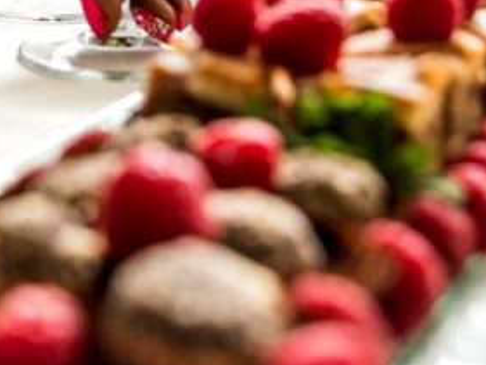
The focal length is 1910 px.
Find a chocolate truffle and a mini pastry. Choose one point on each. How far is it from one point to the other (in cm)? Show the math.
Chocolate truffle: pixel (265, 230), depth ≈ 38.2 cm
Mini pastry: pixel (6, 262), depth ≈ 37.6 cm
Difference in the image plane ≈ 5.2 cm
Depth difference = 38.2 − 37.6 = 0.6 cm
Straight-line distance = √(difference in the image plane² + depth difference²) = √(5.2² + 0.6²) = 5.2 cm
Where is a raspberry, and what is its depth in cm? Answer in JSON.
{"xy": [154, 199], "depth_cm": 37.7}
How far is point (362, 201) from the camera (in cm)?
40.1
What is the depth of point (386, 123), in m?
0.432
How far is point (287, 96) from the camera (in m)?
0.452
